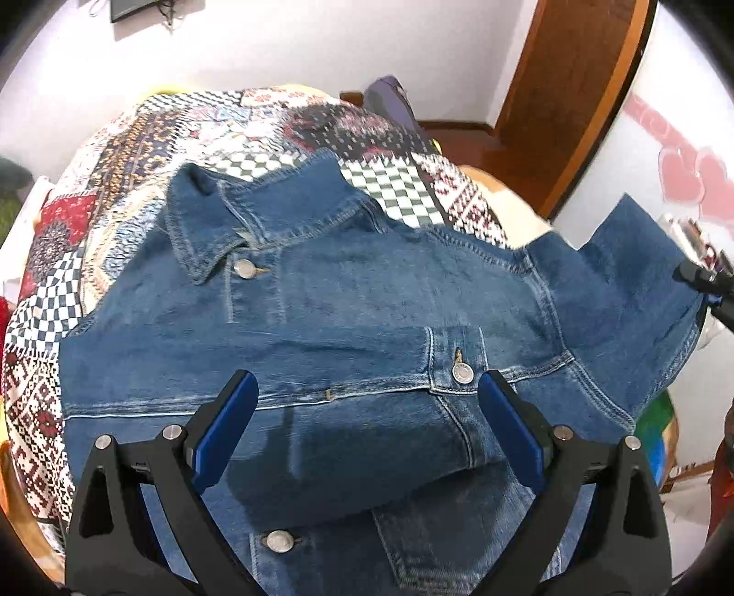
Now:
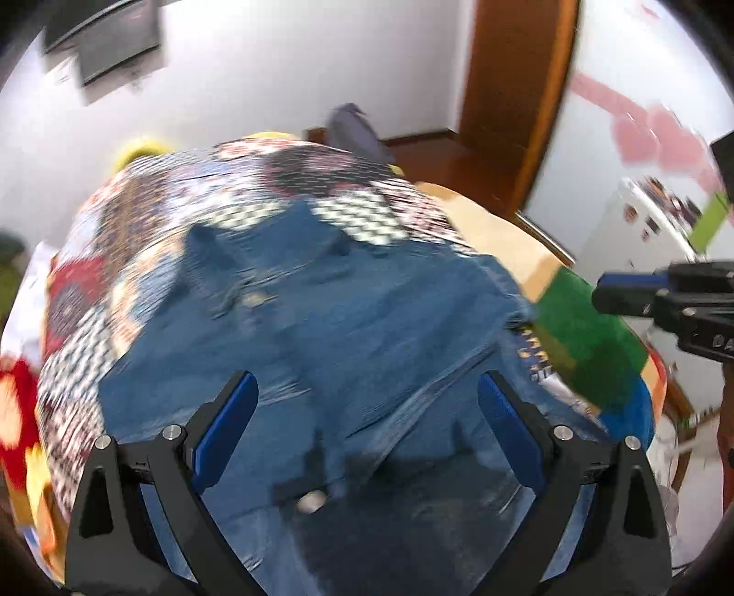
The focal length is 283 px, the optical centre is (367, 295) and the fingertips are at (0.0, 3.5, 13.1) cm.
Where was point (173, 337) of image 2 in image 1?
[142, 302]
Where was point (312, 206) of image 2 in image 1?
[336, 168]
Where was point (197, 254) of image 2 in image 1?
[181, 202]
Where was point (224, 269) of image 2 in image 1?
[213, 225]
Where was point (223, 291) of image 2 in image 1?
[208, 253]
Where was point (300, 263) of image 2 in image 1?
[310, 233]
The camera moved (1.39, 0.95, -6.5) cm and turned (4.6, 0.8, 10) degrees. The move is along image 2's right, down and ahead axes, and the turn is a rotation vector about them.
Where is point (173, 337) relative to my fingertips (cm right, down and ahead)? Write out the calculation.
In image 1: (142, 302)
Lens distortion: too large to triangulate
Depth ≈ 24.8 cm
Right of the camera ≈ -20.9 cm
Down from the camera ≈ 4.6 cm
Offset = (right, down, depth) - fingertips = (-20.9, 4.6, 24.8) - (0.0, 3.5, 13.1) = (-20.9, 1.1, 11.7) cm
Between the fingers? no
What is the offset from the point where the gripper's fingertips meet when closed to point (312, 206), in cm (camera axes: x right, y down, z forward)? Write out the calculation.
In image 1: (336, 168)
Lens distortion: small
With the camera's turn undone = (336, 168) rotated by (-4.6, -0.8, -10) degrees = (314, 201)
Disparity in y = 201 - 206 = -5 px, too small to triangulate
Depth ≈ 33.5 cm
Right of the camera ≈ -6.8 cm
Down from the camera ≈ -11.0 cm
Offset = (right, down, depth) - fingertips = (-6.8, -11.0, 33.5) - (0.0, 3.5, 13.1) = (-6.8, -14.5, 20.4) cm
Between the fingers? no
